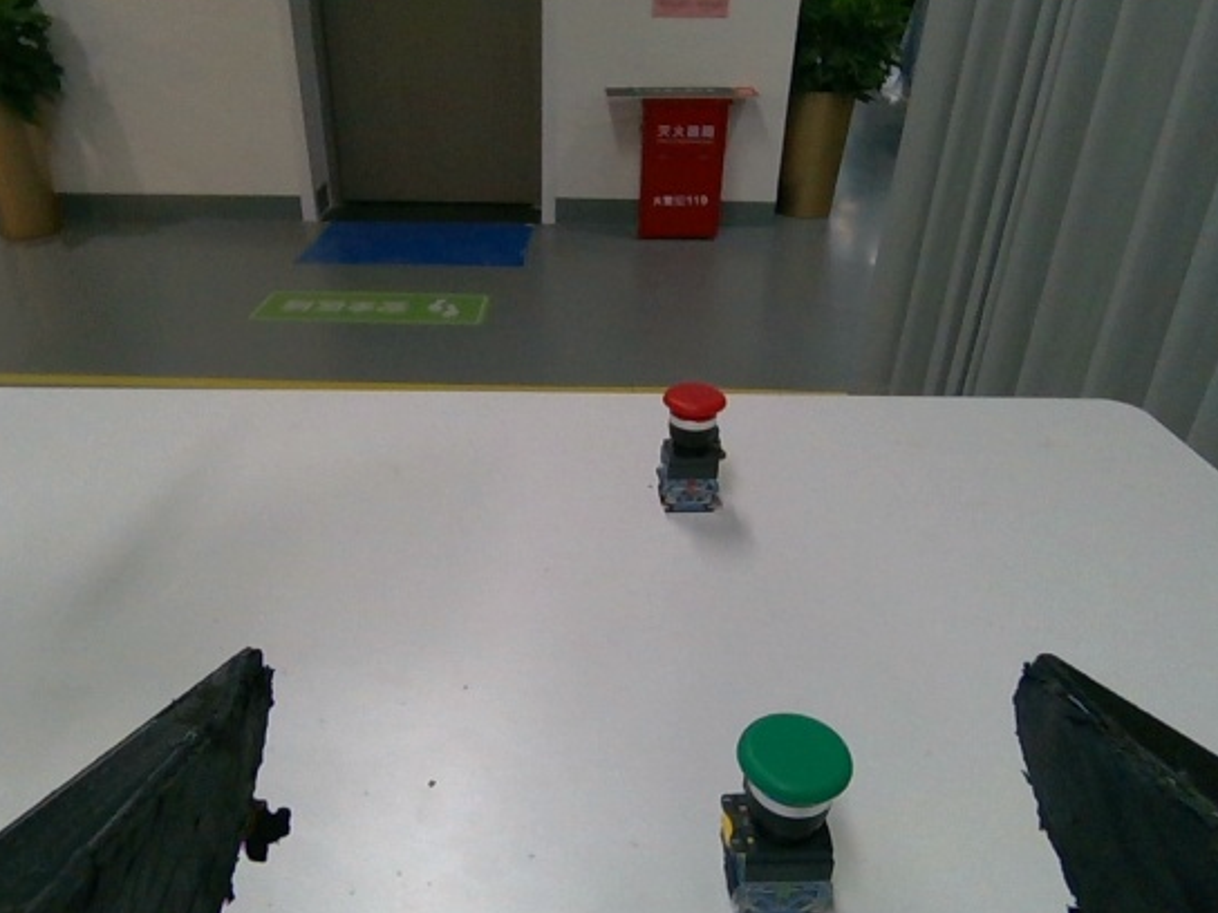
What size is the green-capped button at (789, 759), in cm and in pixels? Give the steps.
Actual size: about 3.5 cm
Edges: (739, 759), (849, 759)
Size in pixels = 849 - 739 = 110 px
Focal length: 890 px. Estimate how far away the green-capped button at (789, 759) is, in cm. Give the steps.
Distance from the camera = focal length * actual size / size in pixels = 890 * 3.5 / 110 = 28.3 cm
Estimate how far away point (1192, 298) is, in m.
0.967
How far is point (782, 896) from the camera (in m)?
0.308
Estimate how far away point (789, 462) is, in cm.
60.7
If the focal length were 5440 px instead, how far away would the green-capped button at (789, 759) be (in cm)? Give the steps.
Distance from the camera = focal length * actual size / size in pixels = 5440 * 3.5 / 110 = 173.1 cm
